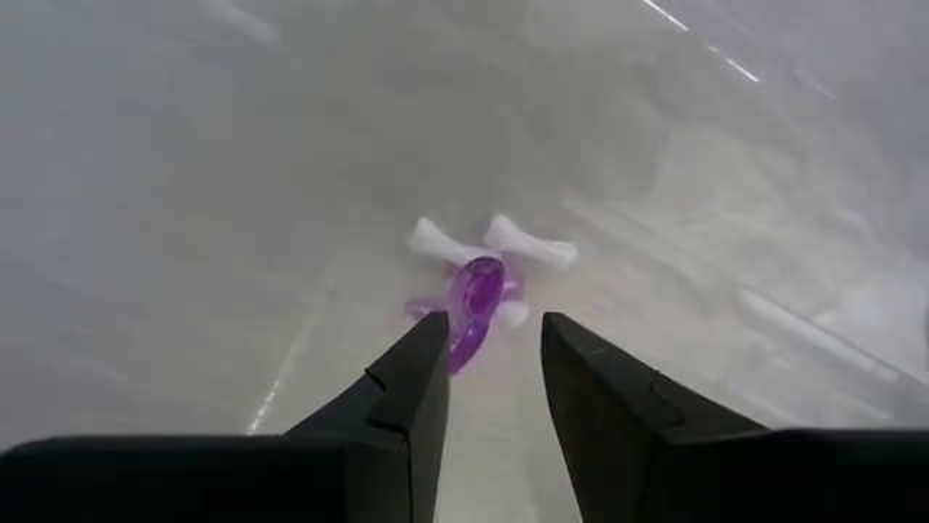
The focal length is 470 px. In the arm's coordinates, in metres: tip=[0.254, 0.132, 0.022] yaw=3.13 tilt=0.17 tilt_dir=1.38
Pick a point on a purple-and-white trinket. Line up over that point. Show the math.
Purple-and-white trinket: pixel (479, 284)
Spot straight below the gripper: (504, 282)
Error right in the image ≈ -0.007 m
Error up in the image ≈ 0.001 m
Image right, in the arm's axes = (cos(yaw), sin(yaw)) = (cos(3.13), sin(3.13)) = (-1.000, 0.012)
Image up, in the arm's axes = (-sin(yaw), cos(yaw)) = (-0.012, -1.000)
Move = error right × image right + error up × image up = -0.007 × (-1.000, 0.012) + 0.001 × (-0.012, -1.000) = (0.007, -0.001) m
Goal = tip + move = (0.254, 0.132) + (0.007, -0.001) = (0.261, 0.131) m
Length of the move = √(0.007² + (-0.001)²) = 0.007 m
Lined up already (within 0.02 m)? 0.007 < 0.02, so yes
